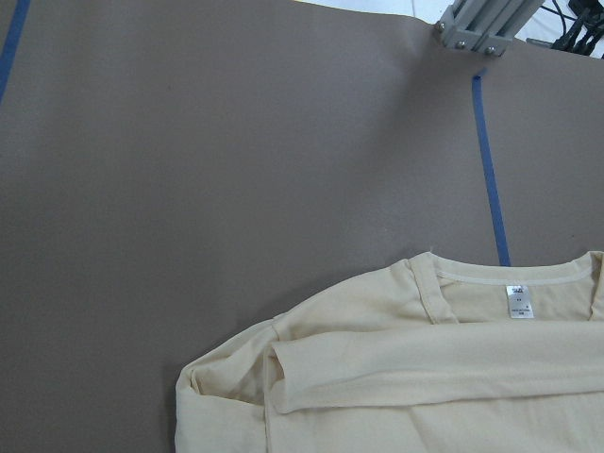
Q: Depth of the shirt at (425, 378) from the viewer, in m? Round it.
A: Approximately 0.31 m.
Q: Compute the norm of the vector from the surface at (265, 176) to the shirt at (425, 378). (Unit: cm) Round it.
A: Somewhere around 19 cm.
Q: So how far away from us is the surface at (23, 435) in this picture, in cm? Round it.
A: 25 cm.
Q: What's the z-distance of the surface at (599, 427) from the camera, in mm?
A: It's roughly 320 mm from the lens.
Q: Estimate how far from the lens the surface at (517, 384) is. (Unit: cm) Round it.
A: 32 cm or so.
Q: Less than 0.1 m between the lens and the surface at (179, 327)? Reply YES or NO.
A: NO.
